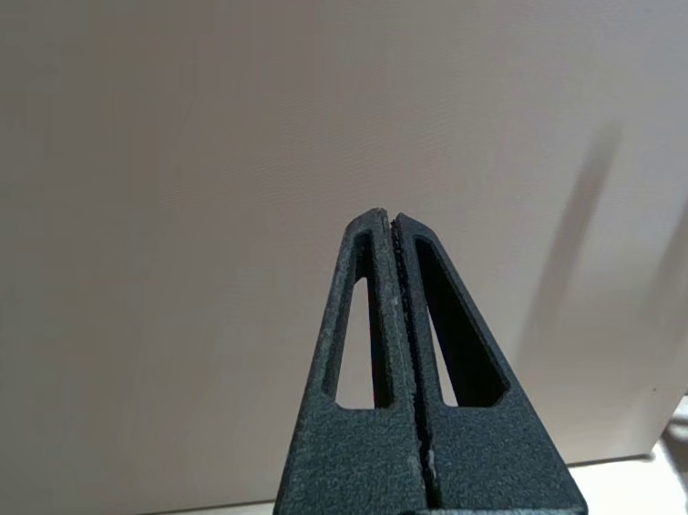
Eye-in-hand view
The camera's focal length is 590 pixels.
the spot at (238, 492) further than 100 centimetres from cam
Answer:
no
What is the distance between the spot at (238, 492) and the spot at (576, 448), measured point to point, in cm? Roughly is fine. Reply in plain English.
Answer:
Straight-line distance, the spot at (238, 492) to the spot at (576, 448): 48 centimetres.
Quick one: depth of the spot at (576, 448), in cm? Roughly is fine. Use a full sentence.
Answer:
The distance from the camera to the spot at (576, 448) is 84 centimetres.
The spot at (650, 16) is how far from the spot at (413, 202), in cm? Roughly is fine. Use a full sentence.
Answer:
The vector from the spot at (413, 202) to the spot at (650, 16) has a length of 23 centimetres.
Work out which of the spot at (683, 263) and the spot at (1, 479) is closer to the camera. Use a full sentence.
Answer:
Between the spot at (683, 263) and the spot at (1, 479), the one more in the foreground is the spot at (683, 263).
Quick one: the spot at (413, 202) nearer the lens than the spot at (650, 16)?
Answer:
no
